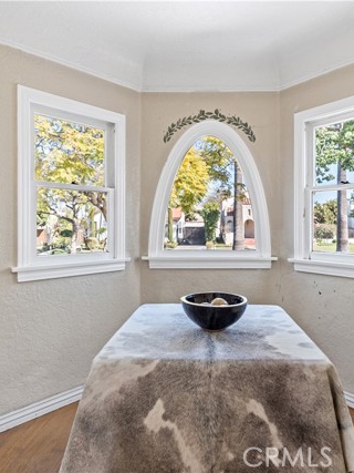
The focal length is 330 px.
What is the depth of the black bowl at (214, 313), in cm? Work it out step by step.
Endpoints: (181, 305), (247, 305)
Physical size ≈ 30.2 cm
Size in the image = 247 − 181 = 66 px
Depth = focal length × physical size / size in the image = 330 × 30.2 / 66 = 151.0 cm
